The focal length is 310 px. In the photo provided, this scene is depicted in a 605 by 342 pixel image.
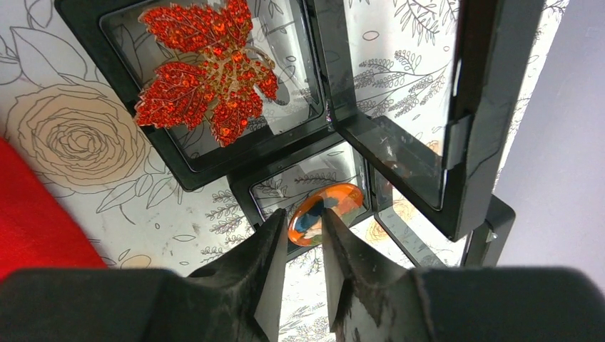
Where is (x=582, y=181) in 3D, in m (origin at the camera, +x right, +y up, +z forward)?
(0.200, -0.005, 0.221)

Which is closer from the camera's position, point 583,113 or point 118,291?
point 118,291

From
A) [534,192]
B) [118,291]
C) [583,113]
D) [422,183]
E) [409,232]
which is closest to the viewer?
[118,291]

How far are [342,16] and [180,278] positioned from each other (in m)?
0.09

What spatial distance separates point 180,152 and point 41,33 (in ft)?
0.16

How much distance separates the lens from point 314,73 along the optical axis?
0.406ft

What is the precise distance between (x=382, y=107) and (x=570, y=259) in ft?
0.76

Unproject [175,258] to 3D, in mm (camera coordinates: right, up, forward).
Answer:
(-63, -41, 149)

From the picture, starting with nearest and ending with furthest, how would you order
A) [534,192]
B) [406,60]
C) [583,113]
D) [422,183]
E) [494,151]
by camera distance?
[494,151]
[422,183]
[406,60]
[583,113]
[534,192]

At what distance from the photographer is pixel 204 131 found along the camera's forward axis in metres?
0.12

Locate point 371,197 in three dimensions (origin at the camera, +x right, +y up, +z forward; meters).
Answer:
(0.037, -0.013, 0.173)

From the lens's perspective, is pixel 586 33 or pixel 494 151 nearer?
pixel 494 151

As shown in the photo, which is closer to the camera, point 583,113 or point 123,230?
point 123,230

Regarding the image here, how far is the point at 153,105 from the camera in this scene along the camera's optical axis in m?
0.09

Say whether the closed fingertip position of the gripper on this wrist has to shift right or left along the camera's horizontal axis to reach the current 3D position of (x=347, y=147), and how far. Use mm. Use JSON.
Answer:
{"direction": "right", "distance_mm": 22}

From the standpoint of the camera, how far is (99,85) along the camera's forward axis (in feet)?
0.31

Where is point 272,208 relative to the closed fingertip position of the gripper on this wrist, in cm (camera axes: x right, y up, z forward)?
(-1.6, 0.1, 0.9)

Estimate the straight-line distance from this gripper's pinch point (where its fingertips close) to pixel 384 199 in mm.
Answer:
51

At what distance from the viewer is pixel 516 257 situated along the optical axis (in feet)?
0.99

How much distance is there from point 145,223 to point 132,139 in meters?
0.04

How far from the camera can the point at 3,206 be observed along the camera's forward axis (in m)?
0.10

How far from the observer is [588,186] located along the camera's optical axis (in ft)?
0.72

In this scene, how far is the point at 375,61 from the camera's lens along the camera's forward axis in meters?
0.14

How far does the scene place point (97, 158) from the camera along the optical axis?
4.20 inches

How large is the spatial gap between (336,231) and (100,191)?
88 mm

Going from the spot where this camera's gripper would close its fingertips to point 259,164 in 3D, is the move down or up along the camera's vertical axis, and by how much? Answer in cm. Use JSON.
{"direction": "up", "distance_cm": 2.3}

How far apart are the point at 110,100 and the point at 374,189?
0.12 metres
